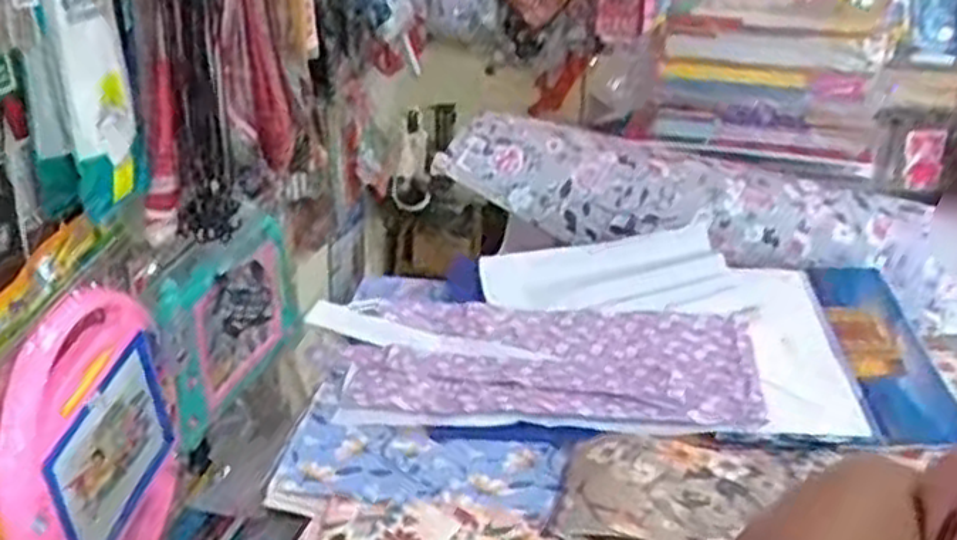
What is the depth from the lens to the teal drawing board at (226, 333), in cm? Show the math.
Opposite edges: (268, 215), (184, 450)
True size across the view ~ 28.6 cm
Size in pixels = sqrt((268 - 184)**2 + (450 - 215)**2) = 250 px
Focal length ~ 1010 px
Depth = focal length * true size / size in pixels = 1010 * 28.6 / 250 = 115.5 cm
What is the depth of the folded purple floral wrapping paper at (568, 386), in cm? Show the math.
Opposite edges: (346, 359), (758, 376)
True size across the view ~ 32.9 cm
Size in pixels = sqrt((758 - 346)**2 + (376 - 359)**2) = 412 px
Depth = focal length * true size / size in pixels = 1010 * 32.9 / 412 = 80.7 cm
